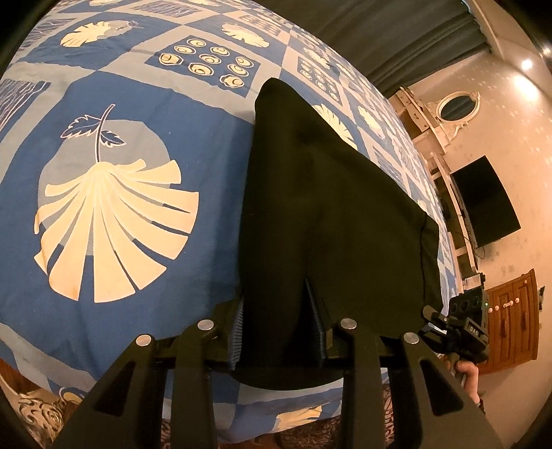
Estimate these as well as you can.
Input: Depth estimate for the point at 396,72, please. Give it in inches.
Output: The range from the camera to the point at 396,72 is 79.5 in.
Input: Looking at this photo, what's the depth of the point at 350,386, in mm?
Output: The point at 350,386 appears at a camera distance of 48 mm.
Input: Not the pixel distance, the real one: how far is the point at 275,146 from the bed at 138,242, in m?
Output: As the crow flies, the point at 275,146 to the bed at 138,242 is 0.111 m.
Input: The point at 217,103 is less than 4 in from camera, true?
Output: No.
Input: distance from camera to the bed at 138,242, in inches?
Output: The bed at 138,242 appears at a camera distance of 4.2 in.
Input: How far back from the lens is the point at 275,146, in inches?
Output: From the viewpoint of this photo, the point at 275,146 is 5.6 in away.
